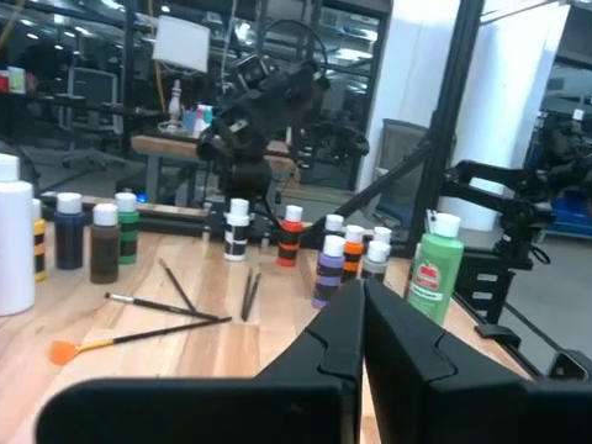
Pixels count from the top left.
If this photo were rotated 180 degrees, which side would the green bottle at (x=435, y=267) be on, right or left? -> Left
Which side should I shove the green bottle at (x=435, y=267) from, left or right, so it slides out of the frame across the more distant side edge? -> Right
